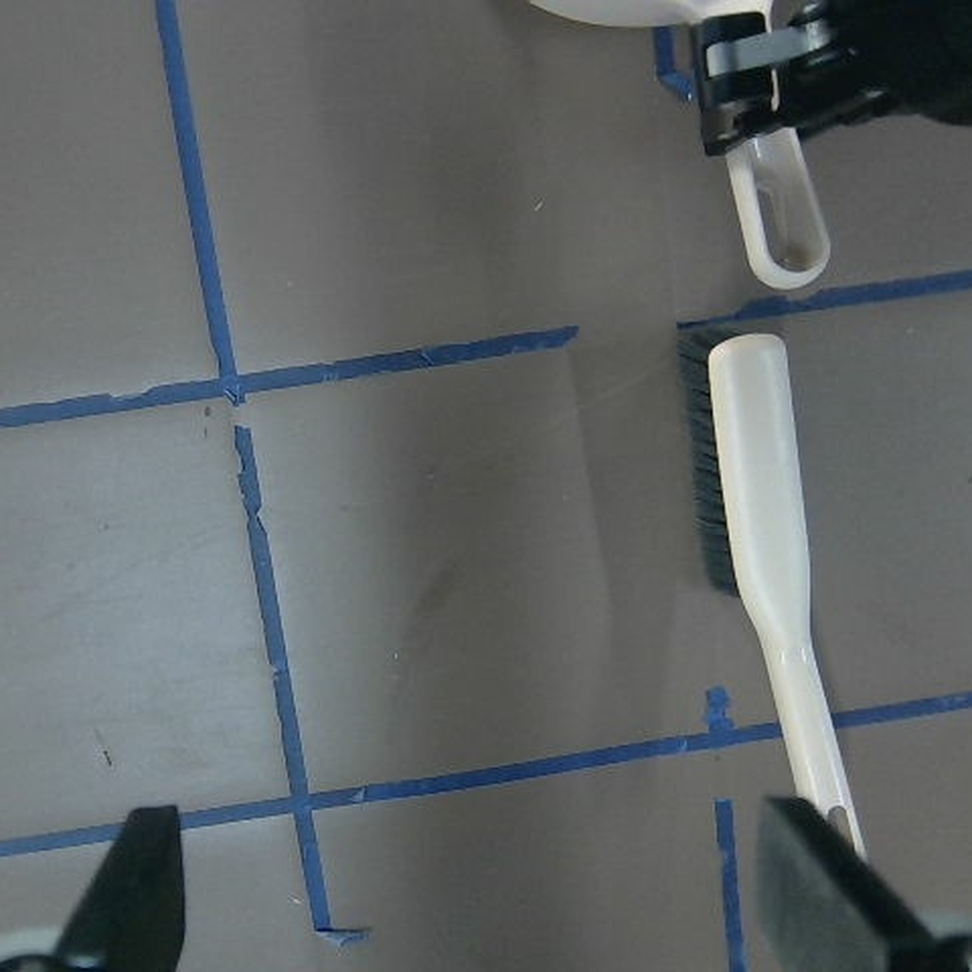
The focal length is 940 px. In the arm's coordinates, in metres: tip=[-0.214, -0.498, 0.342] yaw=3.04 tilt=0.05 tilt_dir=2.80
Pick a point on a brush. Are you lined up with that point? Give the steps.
Brush: pixel (734, 373)
Going straight down, the gripper lands at: (387, 516)
Gap right in the picture ≈ 0.168 m
Gap up in the picture ≈ 0.072 m
Picture right, in the arm's axes = (cos(yaw), sin(yaw)) = (cos(3.04), sin(3.04)) = (-0.995, 0.101)
Picture up, in the arm's axes = (-sin(yaw), cos(yaw)) = (-0.101, -0.995)
Move = gap right * picture right + gap up * picture up = 0.168 * (-0.995, 0.101) + 0.072 * (-0.101, -0.995) = (-0.174, -0.055) m
New position = tip + move = (-0.214, -0.498) + (-0.174, -0.055) = (-0.388, -0.553) m
Length of the move = sqrt((-0.174)^2 + (-0.055)^2) = 0.182 m
Lined up (within 0.02 m)? 0.182 >= 0.02, so no
